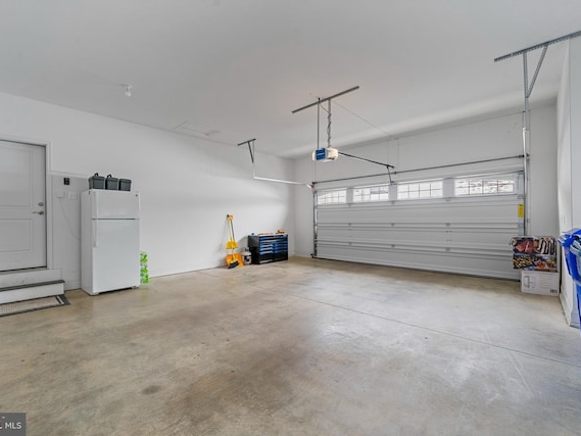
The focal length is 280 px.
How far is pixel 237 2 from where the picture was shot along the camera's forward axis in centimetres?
236

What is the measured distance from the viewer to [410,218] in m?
6.49

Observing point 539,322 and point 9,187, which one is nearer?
point 539,322

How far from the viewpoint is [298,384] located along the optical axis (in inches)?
78.7

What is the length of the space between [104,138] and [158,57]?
259 cm

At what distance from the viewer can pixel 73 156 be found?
456 centimetres

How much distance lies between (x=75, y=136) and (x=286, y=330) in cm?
473

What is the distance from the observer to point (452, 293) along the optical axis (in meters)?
4.37

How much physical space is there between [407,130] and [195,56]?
4.68 meters

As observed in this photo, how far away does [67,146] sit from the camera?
14.8 ft

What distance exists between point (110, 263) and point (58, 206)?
1.32 m

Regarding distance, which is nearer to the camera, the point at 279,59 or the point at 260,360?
the point at 260,360

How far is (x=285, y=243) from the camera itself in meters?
7.86

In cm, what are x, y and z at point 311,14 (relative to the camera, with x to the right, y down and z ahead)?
(19, -185, 254)

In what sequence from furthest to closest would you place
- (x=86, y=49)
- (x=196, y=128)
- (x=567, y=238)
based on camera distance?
(x=196, y=128), (x=86, y=49), (x=567, y=238)

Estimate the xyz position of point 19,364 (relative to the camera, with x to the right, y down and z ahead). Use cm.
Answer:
(-221, 119, 220)

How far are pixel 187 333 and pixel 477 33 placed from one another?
426 centimetres

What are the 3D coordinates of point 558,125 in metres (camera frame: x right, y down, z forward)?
(4.13, -1.44, 4.44)

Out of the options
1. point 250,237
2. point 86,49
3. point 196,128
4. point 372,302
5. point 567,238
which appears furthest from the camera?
point 250,237

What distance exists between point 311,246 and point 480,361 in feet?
20.2

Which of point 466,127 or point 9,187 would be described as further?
point 466,127

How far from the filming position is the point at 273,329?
2958 millimetres

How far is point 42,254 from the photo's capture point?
4350 mm
